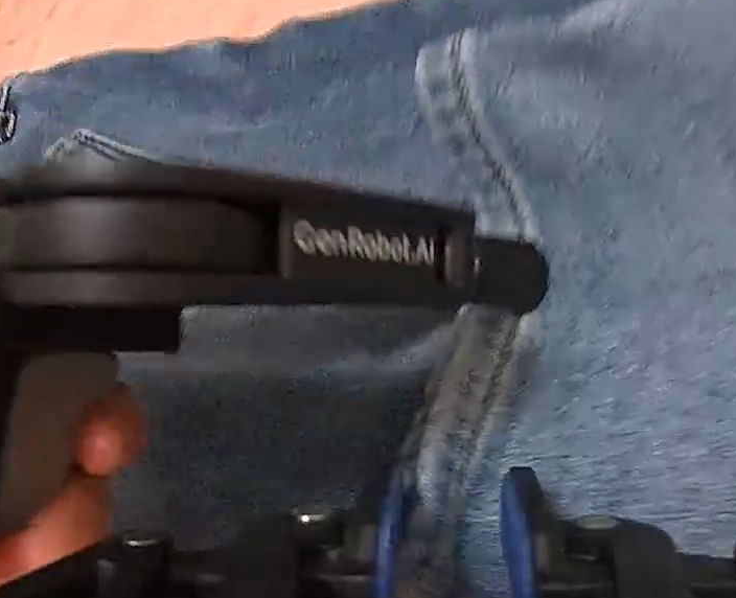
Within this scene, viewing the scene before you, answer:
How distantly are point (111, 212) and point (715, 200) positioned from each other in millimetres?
143

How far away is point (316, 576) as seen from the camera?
0.09 metres

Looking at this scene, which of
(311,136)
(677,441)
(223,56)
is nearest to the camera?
(677,441)

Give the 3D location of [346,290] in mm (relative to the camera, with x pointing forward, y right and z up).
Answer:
(111, -3, 1)

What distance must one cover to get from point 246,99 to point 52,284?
254 millimetres

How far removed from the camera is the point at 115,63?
377mm

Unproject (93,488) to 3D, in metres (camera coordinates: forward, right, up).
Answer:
(0.143, -0.054, -0.037)

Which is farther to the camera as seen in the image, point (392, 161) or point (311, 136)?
point (311, 136)

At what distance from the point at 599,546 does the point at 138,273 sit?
66 millimetres

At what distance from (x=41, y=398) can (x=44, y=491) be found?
0.02m

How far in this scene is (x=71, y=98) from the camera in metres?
0.38

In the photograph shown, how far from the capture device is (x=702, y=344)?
0.17 m

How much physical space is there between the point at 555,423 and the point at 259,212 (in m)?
0.10

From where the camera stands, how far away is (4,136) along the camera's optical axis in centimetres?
38.6

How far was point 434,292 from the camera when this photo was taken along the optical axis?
0.13m

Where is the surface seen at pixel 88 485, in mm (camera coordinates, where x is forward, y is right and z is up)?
(142, -55, -36)

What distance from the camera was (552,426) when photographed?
16.9 cm

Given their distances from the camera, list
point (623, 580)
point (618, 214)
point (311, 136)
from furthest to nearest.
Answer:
point (311, 136) > point (618, 214) > point (623, 580)

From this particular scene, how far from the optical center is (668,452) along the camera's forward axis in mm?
158

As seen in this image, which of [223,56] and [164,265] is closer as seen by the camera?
[164,265]

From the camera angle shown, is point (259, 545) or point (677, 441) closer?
point (259, 545)

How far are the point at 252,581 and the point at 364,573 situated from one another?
0.054 feet

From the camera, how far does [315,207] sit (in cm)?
10.6
